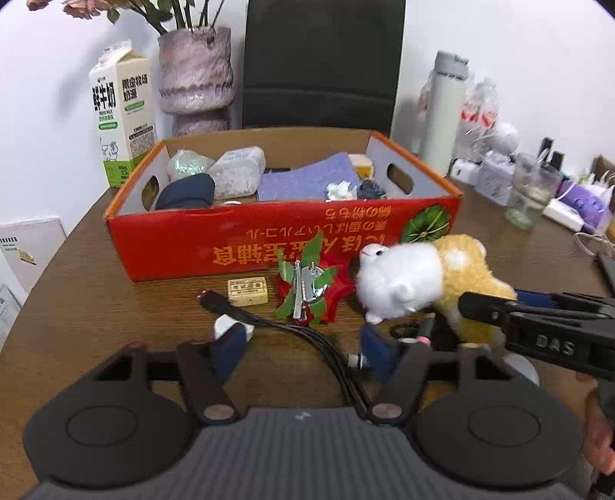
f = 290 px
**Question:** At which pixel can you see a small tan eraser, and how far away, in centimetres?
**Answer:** (248, 291), 22.1 centimeters

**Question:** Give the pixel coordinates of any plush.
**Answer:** (415, 285)

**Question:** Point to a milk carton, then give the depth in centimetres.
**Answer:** (123, 112), 30.2 centimeters

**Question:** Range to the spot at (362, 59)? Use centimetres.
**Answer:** 36.8

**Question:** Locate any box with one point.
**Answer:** (185, 246)

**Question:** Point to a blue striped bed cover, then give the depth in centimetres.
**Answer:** Not in frame.

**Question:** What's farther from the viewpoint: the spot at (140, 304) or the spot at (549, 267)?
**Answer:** spot at (549, 267)

